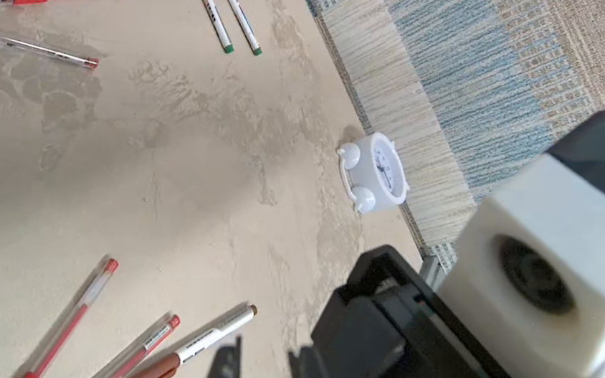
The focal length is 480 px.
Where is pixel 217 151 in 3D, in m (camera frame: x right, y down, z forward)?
(-0.088, -0.038, 0.488)

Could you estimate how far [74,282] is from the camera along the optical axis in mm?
336

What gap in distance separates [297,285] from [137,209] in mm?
205

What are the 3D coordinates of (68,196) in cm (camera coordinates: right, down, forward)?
(-17.1, 0.4, 34.7)

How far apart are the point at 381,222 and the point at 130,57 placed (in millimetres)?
438

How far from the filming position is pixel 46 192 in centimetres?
33.4

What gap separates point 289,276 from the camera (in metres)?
0.527

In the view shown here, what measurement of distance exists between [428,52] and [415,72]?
0.035 meters

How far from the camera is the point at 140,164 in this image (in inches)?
16.00

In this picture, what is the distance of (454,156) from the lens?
0.785 metres

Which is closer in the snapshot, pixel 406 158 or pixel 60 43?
pixel 60 43

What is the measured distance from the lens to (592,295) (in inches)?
4.24

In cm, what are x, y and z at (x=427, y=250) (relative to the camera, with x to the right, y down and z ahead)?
(20.6, 8.9, 84.6)

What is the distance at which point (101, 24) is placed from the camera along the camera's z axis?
0.408 m

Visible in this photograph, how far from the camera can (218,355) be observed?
0.313 feet

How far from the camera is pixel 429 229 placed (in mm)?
852

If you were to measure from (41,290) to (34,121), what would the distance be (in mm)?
111

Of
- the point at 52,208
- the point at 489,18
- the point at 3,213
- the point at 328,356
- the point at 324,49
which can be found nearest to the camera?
the point at 328,356

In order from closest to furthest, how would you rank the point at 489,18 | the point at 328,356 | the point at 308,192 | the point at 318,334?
the point at 328,356 → the point at 318,334 → the point at 308,192 → the point at 489,18

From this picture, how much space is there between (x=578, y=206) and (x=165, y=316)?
0.335 meters

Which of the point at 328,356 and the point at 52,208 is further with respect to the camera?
the point at 52,208

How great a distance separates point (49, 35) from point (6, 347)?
0.214 meters
